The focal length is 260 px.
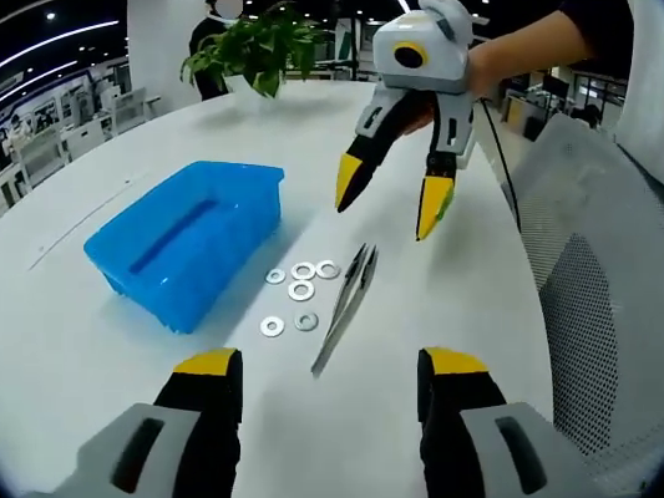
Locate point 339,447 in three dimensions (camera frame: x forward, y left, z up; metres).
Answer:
(0.111, -0.004, -0.106)

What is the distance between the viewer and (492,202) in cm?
30.7

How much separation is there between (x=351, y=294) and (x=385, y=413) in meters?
0.09

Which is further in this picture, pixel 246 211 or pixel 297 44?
pixel 297 44

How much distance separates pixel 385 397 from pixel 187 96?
321.1 centimetres

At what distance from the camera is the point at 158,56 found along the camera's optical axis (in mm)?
1941

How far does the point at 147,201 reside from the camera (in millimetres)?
209

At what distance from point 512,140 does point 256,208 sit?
203.15 inches

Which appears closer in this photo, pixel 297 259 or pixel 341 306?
pixel 341 306

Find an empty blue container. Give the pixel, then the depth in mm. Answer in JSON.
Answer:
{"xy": [183, 237], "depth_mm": 238}

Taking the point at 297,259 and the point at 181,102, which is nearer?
the point at 297,259

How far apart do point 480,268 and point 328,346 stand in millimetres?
155

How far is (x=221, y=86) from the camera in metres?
0.61

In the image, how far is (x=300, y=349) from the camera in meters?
0.16

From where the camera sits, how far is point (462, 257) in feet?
0.74

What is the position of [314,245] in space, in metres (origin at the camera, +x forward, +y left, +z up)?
(0.237, 0.016, 0.003)

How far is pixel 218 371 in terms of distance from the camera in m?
0.09

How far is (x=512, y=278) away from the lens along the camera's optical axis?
0.20 meters
